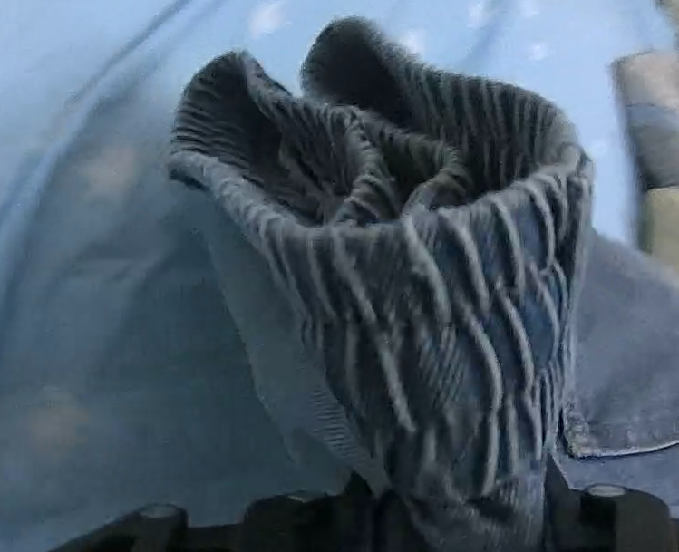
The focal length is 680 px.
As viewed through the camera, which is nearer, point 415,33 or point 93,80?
point 93,80

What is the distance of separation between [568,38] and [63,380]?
751mm

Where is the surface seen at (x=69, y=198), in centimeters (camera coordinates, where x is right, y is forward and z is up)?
(-11.8, 27.6, 3.3)

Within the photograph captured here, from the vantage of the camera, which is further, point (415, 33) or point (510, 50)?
point (510, 50)

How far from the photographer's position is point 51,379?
25.2 centimetres

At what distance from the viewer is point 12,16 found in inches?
10.45

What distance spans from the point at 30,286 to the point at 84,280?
0.026 meters

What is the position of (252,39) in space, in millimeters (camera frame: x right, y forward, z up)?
(-55, 383, 139)

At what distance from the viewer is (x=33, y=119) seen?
270 millimetres

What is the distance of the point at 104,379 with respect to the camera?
0.888ft

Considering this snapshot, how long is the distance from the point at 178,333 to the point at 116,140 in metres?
0.093

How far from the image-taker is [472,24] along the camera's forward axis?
1.956 ft

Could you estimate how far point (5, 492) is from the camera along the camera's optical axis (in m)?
0.227

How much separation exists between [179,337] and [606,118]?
2.339ft

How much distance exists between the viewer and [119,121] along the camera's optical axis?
302 mm

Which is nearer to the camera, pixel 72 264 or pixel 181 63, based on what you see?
pixel 72 264

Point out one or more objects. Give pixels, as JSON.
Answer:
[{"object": "blue denim garment", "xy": [438, 263]}]

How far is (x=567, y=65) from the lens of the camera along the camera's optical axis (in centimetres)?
76.2
